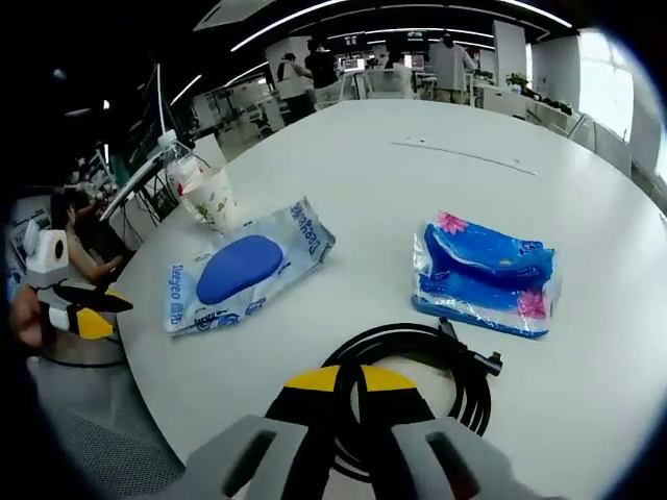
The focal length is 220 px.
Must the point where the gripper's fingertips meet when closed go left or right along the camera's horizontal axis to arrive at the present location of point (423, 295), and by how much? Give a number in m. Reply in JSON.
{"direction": "right", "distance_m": 0.050}

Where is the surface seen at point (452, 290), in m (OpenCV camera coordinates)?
(0.087, 0.023, 0.160)

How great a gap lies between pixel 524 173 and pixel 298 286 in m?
0.404

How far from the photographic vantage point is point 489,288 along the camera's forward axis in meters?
0.154

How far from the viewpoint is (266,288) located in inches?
7.71

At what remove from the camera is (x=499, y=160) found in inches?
11.74

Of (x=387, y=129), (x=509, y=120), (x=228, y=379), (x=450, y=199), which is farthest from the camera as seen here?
(x=509, y=120)

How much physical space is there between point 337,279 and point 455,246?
0.353 ft

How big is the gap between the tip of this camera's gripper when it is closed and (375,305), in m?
0.052

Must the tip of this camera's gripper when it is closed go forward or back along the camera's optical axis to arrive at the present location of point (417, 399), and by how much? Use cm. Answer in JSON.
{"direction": "back", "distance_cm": 5.7}

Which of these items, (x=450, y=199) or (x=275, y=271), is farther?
(x=450, y=199)

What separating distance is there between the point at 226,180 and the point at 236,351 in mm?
229

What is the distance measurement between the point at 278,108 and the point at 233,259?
153.55 inches

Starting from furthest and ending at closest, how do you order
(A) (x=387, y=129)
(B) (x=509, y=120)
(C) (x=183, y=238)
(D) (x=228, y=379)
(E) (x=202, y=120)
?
(E) (x=202, y=120)
(B) (x=509, y=120)
(A) (x=387, y=129)
(C) (x=183, y=238)
(D) (x=228, y=379)

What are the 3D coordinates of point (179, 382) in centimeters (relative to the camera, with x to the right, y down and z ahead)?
(-16.4, 12.1, 14.9)

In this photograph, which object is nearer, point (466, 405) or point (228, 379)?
point (466, 405)

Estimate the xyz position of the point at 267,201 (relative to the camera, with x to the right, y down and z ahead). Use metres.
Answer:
(-0.119, -0.093, 0.318)

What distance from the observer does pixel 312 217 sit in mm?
223

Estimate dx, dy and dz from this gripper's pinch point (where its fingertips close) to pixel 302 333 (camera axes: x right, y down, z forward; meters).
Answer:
(-0.045, 0.003, 0.041)

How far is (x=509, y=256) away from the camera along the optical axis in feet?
0.555

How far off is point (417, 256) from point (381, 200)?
121mm

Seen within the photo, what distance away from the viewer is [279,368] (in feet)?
0.499

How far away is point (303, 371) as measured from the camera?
0.485 feet

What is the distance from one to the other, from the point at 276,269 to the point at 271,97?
4.001m

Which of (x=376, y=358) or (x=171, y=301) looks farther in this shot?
(x=171, y=301)

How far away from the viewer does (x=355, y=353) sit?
137mm

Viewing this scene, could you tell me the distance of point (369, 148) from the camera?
38.2cm
